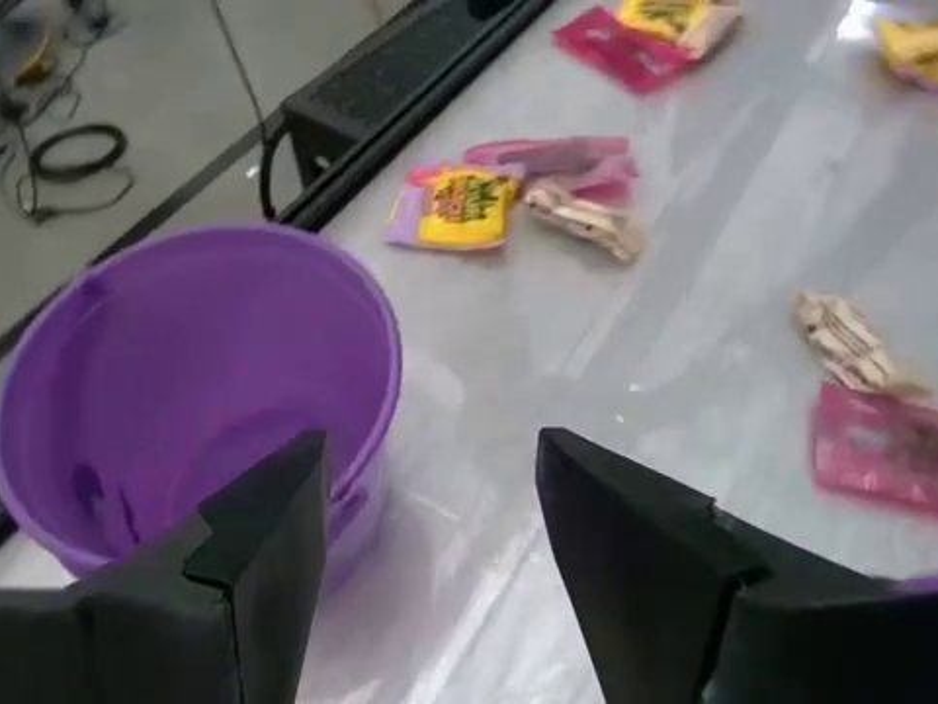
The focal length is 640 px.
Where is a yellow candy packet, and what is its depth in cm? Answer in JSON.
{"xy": [448, 216], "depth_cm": 40.9}
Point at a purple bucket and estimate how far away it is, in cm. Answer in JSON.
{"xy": [213, 345], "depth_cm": 29.8}
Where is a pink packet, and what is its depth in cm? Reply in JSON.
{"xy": [888, 458], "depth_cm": 28.7}
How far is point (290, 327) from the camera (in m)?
0.291
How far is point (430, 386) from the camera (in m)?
0.343
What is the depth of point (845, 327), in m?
0.318
